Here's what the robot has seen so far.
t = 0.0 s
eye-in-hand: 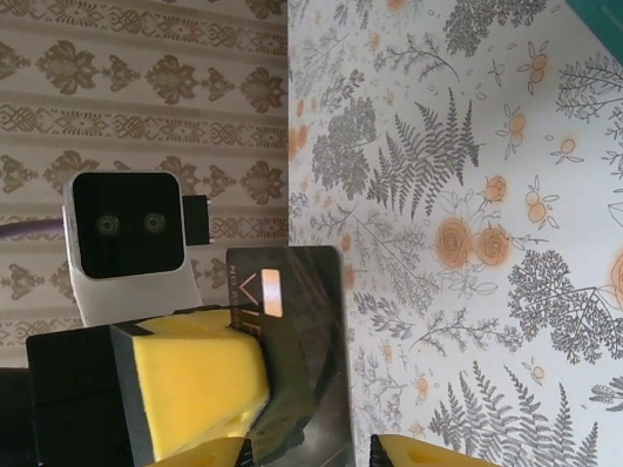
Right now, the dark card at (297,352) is 0.9 inches from the gripper tips.
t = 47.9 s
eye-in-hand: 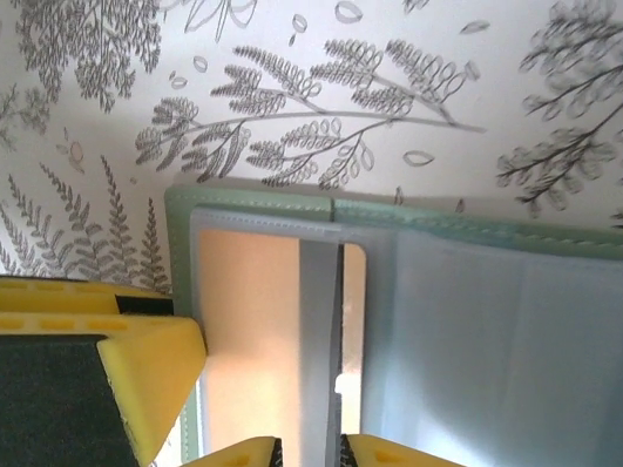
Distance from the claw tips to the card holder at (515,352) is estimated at 1.9 inches.
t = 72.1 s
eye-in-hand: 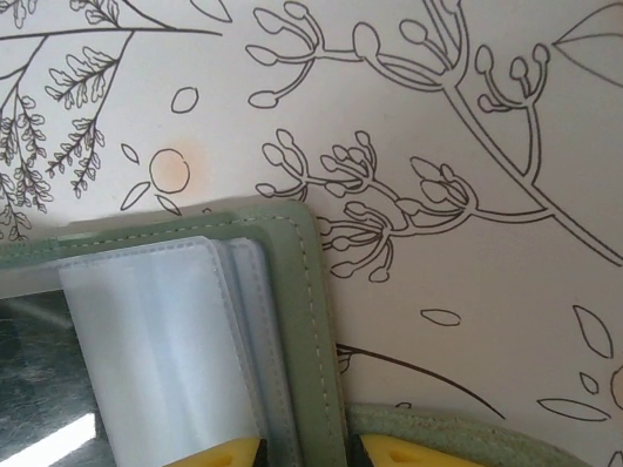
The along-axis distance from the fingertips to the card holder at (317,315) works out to 0.2 inches.
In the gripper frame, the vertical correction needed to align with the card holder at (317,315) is 1.2 inches up.
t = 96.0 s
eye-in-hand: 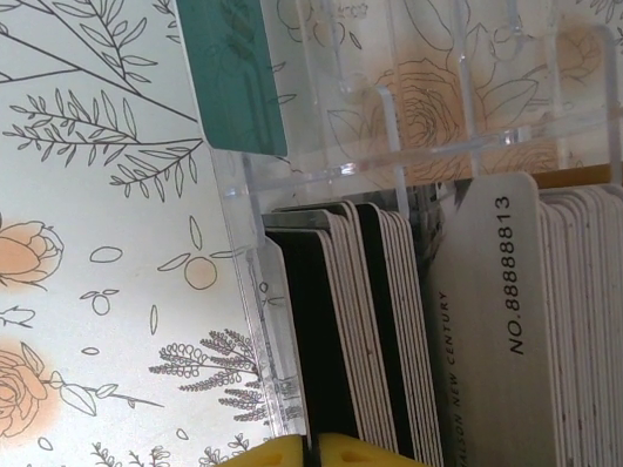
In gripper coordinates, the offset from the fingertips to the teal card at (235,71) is 0.7 inches to the left, 2.8 inches up and 2.2 inches forward.
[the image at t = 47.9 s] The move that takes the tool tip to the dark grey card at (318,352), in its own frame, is 0.1 inches to the right, 0.1 inches up and 1.4 inches forward.
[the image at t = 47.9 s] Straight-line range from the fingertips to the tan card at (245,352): 2.0 inches.
